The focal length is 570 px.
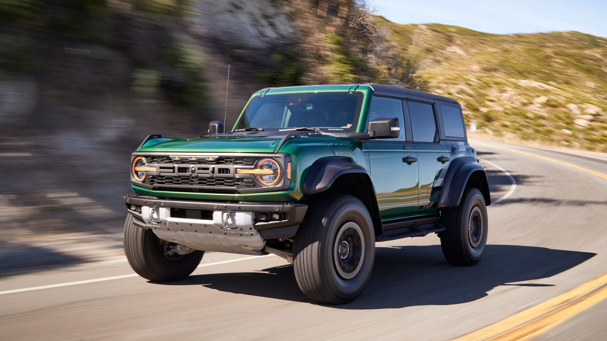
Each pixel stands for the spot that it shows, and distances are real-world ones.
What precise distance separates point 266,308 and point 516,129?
54568mm

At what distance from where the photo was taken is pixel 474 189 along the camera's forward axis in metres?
7.26

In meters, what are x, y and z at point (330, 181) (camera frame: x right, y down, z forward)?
(0.23, 0.09, 4.80)

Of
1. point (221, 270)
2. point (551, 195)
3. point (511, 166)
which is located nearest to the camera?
point (221, 270)

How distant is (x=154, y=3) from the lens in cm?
1198

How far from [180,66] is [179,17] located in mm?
1285

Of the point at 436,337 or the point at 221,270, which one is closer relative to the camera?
the point at 436,337

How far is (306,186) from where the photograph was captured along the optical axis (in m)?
4.71

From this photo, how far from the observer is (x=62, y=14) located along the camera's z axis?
1017cm

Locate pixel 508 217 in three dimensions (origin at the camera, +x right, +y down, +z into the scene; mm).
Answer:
(4170, 953, 11625)

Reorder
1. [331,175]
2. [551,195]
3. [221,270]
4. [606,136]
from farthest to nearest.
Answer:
1. [606,136]
2. [551,195]
3. [221,270]
4. [331,175]

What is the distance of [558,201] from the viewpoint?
46.7 feet

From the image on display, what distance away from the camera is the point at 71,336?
413 centimetres

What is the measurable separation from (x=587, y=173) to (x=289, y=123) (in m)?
20.1

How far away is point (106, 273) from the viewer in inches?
242

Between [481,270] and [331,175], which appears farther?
[481,270]

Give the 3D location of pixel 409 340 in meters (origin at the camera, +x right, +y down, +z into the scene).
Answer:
(0.76, 1.23, 4.14)

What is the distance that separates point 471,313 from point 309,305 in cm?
139

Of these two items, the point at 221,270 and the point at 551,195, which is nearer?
the point at 221,270

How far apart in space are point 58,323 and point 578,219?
995 cm

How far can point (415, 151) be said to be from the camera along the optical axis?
20.8 feet

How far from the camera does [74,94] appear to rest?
1053 centimetres

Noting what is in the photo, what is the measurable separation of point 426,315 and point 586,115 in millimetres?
60901
